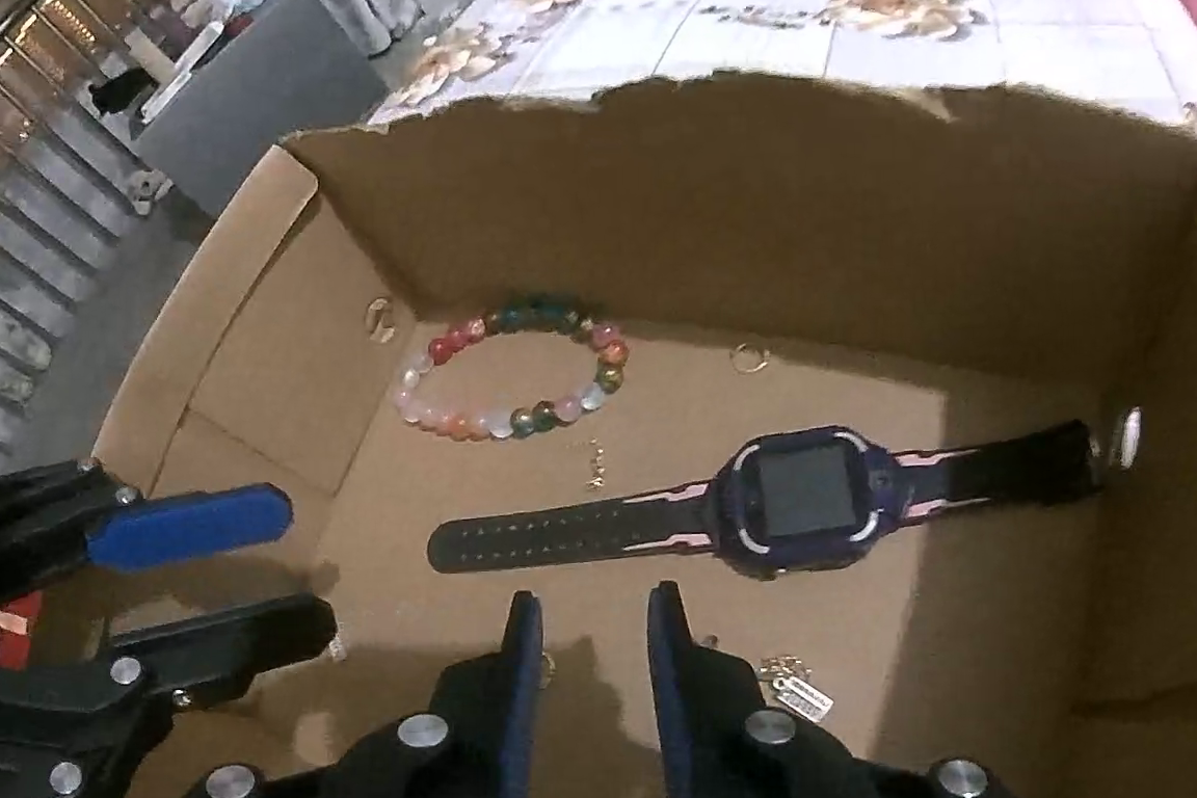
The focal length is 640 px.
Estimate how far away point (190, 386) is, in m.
0.19
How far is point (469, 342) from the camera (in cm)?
27.1
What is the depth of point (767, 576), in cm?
18.5
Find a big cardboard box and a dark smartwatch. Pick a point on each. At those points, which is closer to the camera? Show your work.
Big cardboard box: at (946, 266), depth ~ 15.1 cm
Dark smartwatch: at (795, 501), depth ~ 18.1 cm
Comparison: 15.1 < 18.1
Closer to the camera: big cardboard box
